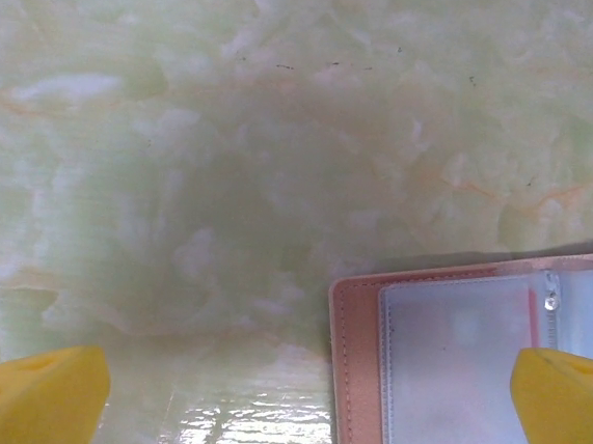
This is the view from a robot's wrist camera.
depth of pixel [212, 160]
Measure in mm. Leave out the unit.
129
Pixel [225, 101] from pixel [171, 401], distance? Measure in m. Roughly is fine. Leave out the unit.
0.10
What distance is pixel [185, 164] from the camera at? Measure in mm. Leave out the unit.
127
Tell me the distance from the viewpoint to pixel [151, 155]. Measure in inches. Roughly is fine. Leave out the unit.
5
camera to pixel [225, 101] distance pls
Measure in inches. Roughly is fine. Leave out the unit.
5
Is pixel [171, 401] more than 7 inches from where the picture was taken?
no
